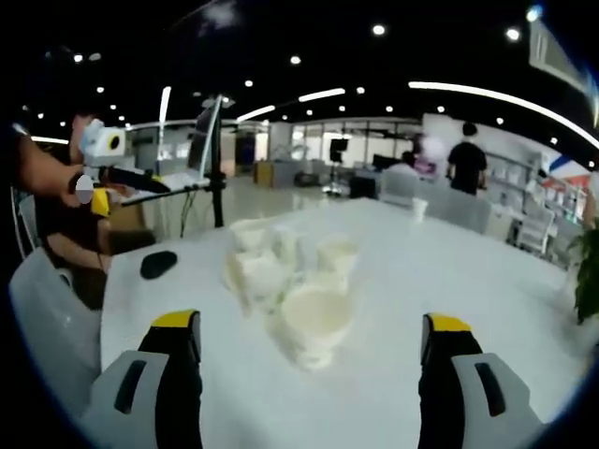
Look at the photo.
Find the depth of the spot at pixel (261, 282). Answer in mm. 225 millimetres
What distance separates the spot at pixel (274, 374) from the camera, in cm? 17.3 centimetres
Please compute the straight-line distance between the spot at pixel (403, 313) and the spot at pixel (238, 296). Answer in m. 0.271 metres
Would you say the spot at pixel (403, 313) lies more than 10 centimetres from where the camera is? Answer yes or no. yes
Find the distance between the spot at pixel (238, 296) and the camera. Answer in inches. 11.6 inches
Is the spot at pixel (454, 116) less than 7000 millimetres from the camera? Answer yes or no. yes
